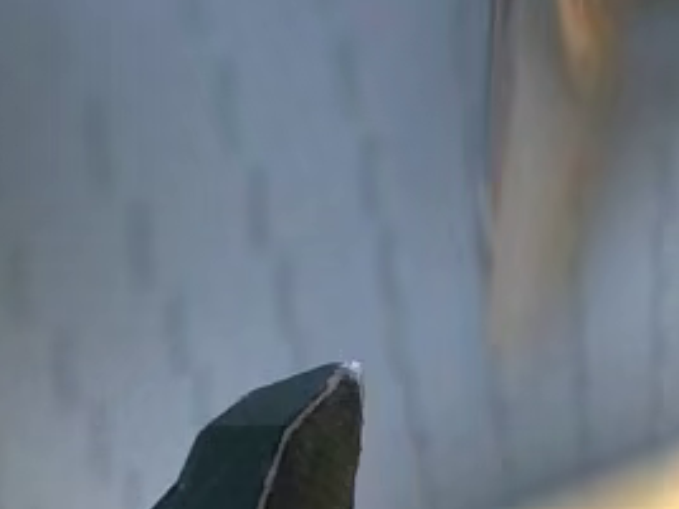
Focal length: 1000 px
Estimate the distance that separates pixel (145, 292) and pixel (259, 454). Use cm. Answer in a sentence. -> It's about 17.1 centimetres.
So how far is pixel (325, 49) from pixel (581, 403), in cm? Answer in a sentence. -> That's roughly 15.1 centimetres.
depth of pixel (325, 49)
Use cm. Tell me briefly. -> 22.2 centimetres, roughly.
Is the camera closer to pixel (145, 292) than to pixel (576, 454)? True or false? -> True
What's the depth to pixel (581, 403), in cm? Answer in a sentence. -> It's about 31.1 centimetres away.
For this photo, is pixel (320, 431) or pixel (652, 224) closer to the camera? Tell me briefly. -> Closer: pixel (320, 431)
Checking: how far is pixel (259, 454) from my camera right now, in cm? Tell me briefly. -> Close to 7.7 centimetres.
